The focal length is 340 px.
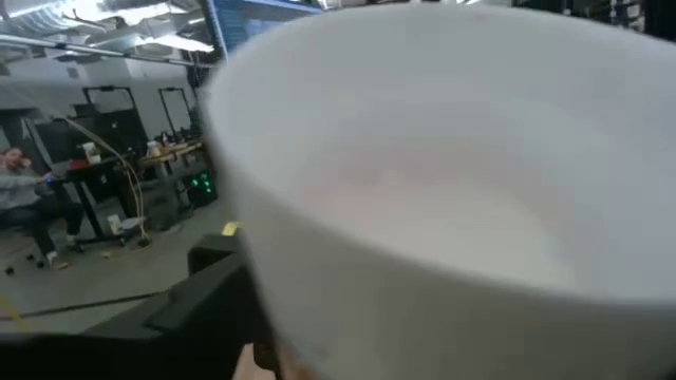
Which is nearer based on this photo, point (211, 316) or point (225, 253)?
point (211, 316)

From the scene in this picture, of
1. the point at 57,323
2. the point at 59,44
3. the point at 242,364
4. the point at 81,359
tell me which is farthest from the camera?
the point at 59,44

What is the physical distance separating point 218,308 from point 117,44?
6053mm

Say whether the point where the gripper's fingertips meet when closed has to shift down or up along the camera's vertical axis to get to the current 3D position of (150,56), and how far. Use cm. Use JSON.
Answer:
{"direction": "up", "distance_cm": 202.7}

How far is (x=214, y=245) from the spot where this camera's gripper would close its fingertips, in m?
0.08

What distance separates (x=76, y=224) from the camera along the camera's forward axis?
4027mm

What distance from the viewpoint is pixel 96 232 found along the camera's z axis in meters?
4.06

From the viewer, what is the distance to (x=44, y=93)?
451.1 centimetres

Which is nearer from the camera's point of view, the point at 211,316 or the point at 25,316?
the point at 211,316

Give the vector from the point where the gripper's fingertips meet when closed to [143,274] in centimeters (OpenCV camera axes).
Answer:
(-180.1, 72.2, 296.4)

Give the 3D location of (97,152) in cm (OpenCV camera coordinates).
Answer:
(-277.0, -46.5, 385.6)

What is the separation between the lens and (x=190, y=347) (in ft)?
0.21

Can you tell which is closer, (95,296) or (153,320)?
(153,320)

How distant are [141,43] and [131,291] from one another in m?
3.82

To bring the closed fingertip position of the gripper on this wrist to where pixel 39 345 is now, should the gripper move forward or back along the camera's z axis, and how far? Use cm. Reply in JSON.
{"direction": "back", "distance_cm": 7.3}

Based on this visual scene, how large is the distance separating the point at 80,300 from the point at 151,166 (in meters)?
2.05

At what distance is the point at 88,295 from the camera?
291.6 centimetres

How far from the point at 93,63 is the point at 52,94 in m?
0.67

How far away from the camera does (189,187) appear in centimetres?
482.0

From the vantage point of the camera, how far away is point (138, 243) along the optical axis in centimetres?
384.7

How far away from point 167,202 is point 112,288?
174.3cm

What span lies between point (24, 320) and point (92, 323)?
74.4 cm

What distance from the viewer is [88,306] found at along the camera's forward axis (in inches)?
106.83

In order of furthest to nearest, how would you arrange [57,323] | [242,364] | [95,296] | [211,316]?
1. [95,296]
2. [57,323]
3. [242,364]
4. [211,316]

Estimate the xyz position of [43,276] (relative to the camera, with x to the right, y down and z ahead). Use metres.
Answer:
(-3.059, 0.853, 3.482)

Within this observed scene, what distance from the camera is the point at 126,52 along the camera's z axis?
4.84 m

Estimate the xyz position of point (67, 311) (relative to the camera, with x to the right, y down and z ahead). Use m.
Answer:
(-2.194, 0.952, 2.709)
